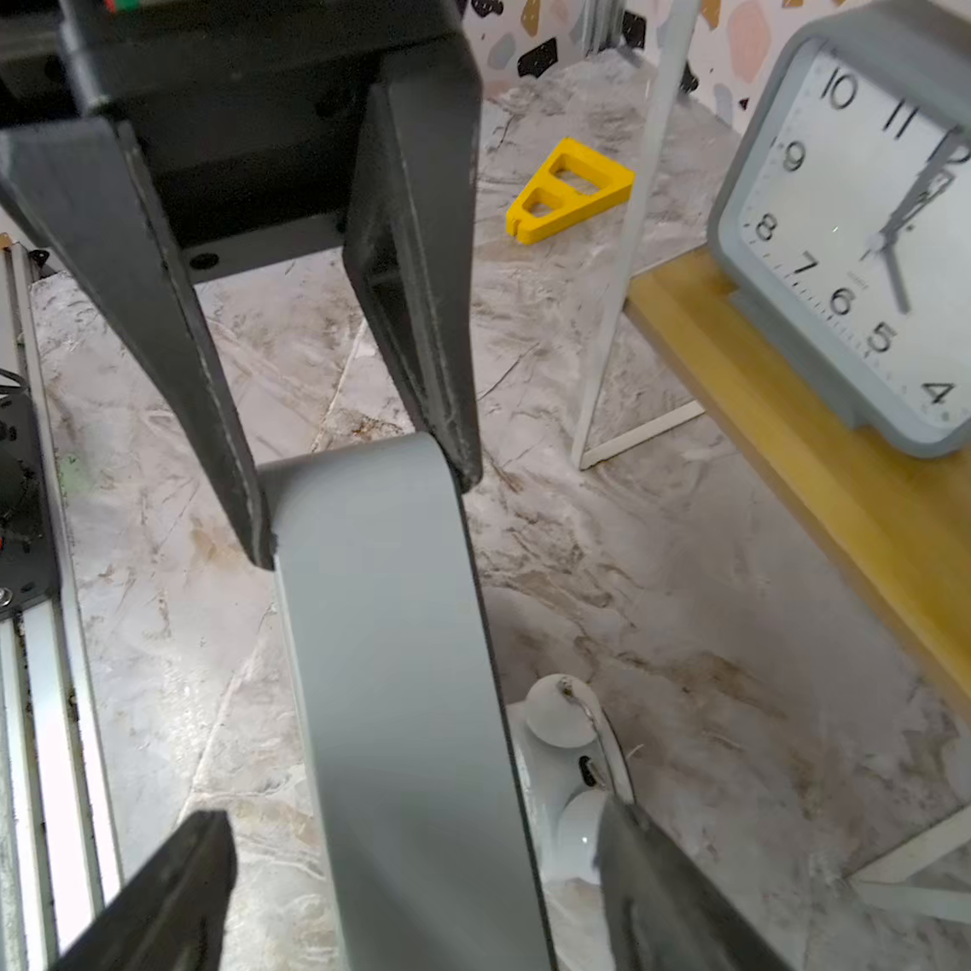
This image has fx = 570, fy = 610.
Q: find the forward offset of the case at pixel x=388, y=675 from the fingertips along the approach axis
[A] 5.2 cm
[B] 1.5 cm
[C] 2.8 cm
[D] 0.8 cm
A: C
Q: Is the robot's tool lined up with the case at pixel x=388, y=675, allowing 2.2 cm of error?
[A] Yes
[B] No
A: A
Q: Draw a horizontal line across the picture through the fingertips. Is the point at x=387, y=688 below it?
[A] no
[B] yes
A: A
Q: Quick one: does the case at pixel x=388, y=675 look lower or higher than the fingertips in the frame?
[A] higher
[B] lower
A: A
